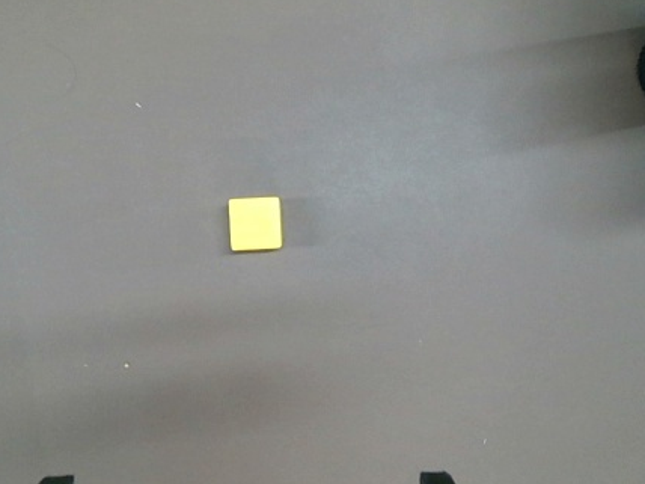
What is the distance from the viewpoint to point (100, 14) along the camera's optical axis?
0.599m

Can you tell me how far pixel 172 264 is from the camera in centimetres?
60.9

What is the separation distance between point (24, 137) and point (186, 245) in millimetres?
204

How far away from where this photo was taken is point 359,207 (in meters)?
0.613

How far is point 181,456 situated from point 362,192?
34.4cm

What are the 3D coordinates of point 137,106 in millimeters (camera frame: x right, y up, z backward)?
(-192, 141, -603)

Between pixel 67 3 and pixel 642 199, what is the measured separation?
629 millimetres

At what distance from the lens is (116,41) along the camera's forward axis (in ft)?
1.970

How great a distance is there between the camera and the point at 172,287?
0.610 meters

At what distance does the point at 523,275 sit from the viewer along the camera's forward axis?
62.0 centimetres

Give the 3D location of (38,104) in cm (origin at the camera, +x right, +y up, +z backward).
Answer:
(-29.8, 14.4, -60.0)

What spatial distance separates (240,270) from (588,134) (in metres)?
0.385

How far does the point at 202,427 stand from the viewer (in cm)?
61.4

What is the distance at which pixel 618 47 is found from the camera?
617 mm

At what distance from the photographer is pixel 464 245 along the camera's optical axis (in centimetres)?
61.8

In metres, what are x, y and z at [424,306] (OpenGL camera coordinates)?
(0.106, -0.069, -0.618)

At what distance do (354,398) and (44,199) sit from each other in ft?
1.286

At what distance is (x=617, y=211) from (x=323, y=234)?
1.000ft
